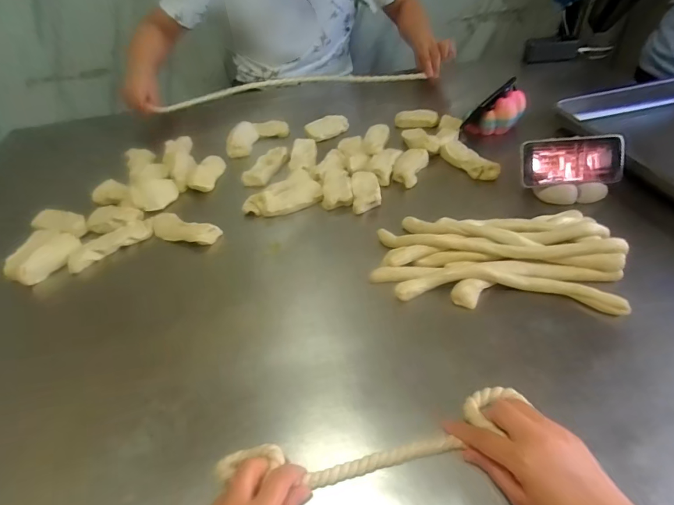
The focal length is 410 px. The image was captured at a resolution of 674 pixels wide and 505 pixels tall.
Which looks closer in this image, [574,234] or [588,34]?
[574,234]

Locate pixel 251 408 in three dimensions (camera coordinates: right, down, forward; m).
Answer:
(-0.094, 0.173, 0.451)

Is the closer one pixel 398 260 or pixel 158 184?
pixel 398 260

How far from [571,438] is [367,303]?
277 mm

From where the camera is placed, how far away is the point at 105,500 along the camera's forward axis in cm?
37.8

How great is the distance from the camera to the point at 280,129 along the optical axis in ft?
3.06

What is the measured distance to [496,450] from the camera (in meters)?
0.35

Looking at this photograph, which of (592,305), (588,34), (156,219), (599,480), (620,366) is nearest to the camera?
(599,480)

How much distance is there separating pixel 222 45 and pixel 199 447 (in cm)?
153.2

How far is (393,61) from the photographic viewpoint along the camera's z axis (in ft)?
5.18

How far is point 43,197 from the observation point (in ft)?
4.15

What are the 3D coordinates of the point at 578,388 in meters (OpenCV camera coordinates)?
(0.254, 0.143, 0.430)

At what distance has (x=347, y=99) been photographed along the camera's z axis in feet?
4.51

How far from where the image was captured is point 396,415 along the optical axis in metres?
0.43

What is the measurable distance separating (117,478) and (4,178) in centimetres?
112.2

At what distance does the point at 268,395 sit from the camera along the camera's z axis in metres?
0.46

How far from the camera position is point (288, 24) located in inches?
47.05

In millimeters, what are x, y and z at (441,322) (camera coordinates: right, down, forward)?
(133, 89, 519)

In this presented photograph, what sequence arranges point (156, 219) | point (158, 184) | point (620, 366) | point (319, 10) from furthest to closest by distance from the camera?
point (319, 10) > point (158, 184) > point (156, 219) > point (620, 366)

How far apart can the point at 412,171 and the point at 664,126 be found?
27.38 inches

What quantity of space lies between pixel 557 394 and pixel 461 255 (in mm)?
208

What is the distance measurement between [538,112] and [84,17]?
1.56 metres

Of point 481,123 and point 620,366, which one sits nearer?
point 620,366
